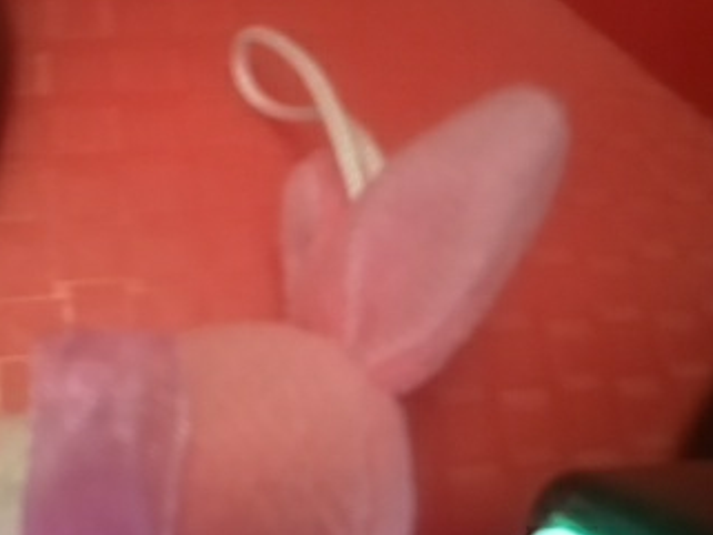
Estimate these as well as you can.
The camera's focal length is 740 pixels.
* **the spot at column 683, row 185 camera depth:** 10.8 cm
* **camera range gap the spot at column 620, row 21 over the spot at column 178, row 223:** 2.6 cm
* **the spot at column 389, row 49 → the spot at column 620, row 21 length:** 3.5 cm
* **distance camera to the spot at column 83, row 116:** 8.7 cm
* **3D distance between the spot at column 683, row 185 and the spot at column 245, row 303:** 6.5 cm
